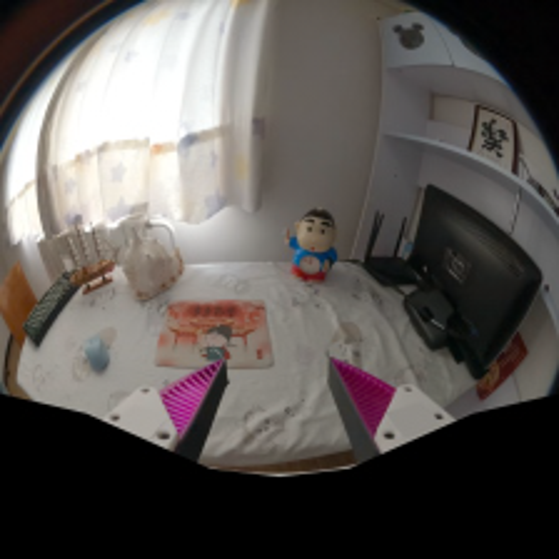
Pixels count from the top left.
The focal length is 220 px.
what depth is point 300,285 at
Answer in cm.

65.9 cm, roughly.

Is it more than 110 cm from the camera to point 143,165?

Nope.

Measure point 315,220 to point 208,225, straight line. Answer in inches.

~18.8 in

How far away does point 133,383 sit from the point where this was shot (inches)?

13.2 in or so.

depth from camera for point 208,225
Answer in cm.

It's 83.9 cm away.

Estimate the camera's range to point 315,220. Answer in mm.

Roughly 565 mm from the viewpoint.

